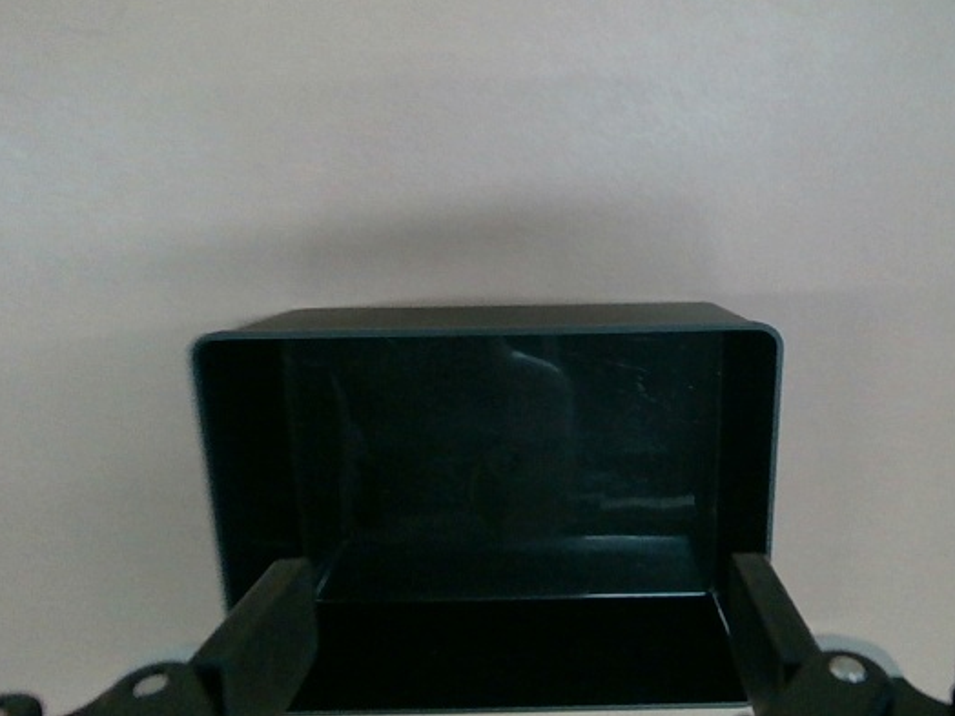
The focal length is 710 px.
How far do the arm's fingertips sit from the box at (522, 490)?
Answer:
The gap is 33.0 centimeters.
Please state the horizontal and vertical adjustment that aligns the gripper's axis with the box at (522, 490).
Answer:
It's 1.9 centimeters left and 10.1 centimeters down.
